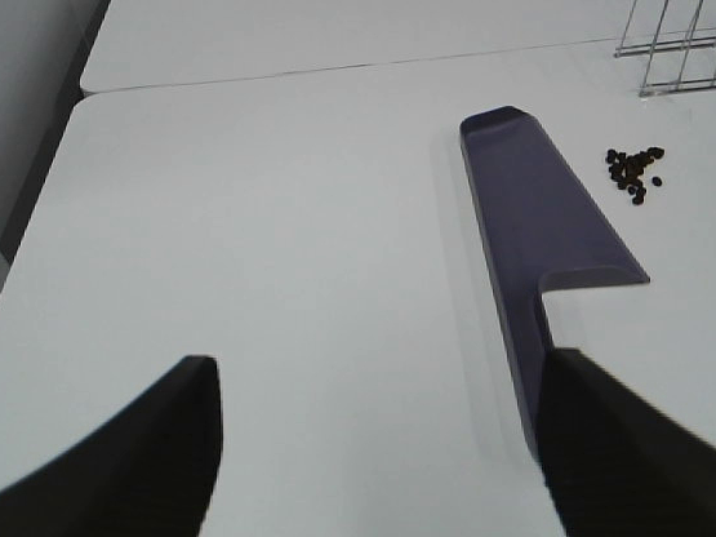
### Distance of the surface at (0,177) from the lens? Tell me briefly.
Roughly 0.656 m from the viewpoint.

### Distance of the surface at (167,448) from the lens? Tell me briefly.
Roughly 0.095 m from the viewpoint.

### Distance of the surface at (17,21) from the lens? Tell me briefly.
Roughly 0.716 m from the viewpoint.

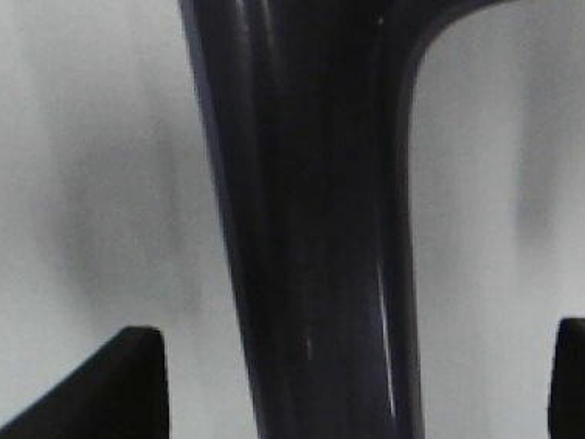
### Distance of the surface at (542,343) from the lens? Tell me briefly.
Roughly 0.170 m from the viewpoint.

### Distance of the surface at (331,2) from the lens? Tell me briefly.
Roughly 0.132 m from the viewpoint.

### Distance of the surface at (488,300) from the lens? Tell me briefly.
Roughly 0.165 m from the viewpoint.

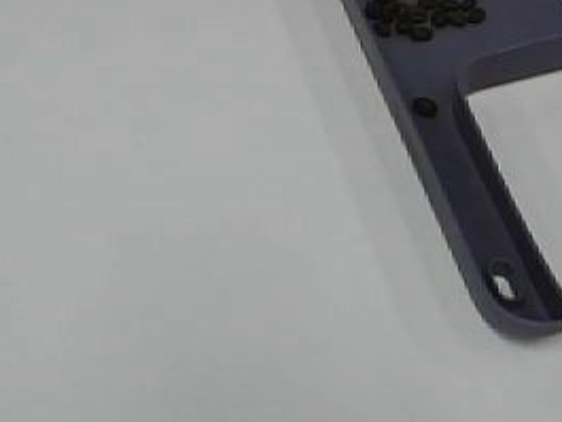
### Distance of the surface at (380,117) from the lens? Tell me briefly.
Roughly 0.480 m from the viewpoint.

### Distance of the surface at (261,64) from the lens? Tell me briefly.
Roughly 0.506 m from the viewpoint.

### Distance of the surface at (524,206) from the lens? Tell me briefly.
Roughly 0.441 m from the viewpoint.

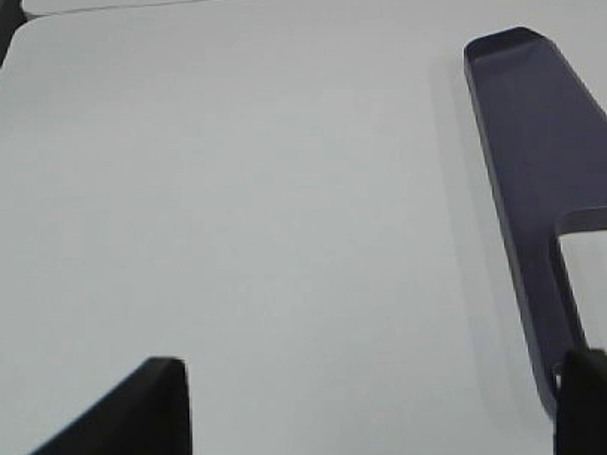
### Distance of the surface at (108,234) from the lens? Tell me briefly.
Roughly 0.510 m from the viewpoint.

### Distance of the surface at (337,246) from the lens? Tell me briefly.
Roughly 0.480 m from the viewpoint.

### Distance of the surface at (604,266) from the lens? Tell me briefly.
Roughly 0.446 m from the viewpoint.

